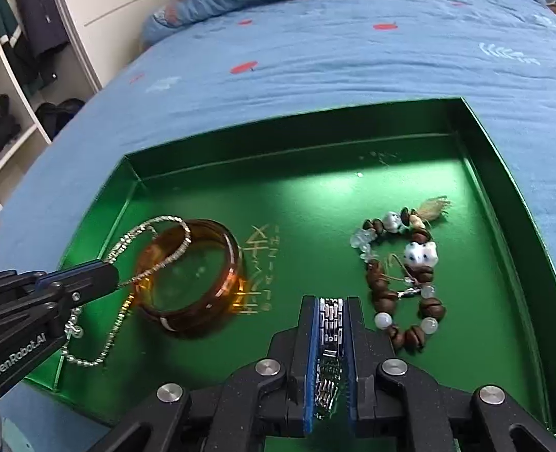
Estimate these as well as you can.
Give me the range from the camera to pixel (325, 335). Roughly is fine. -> 110 millimetres
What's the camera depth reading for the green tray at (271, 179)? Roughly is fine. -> 233 millimetres
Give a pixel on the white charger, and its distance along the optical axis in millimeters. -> not in this picture
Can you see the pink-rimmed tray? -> no
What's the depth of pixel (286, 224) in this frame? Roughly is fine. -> 200 millimetres
